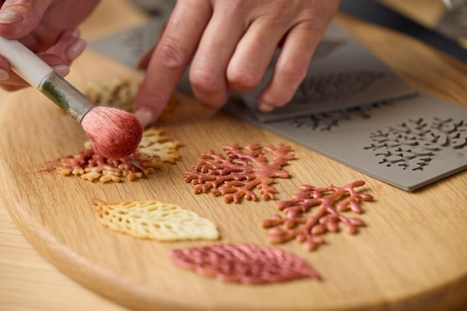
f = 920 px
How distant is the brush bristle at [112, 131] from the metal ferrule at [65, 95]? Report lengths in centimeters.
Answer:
2.9
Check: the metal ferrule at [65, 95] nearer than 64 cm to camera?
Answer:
yes
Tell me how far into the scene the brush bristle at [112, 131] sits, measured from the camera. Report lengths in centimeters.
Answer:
42.0
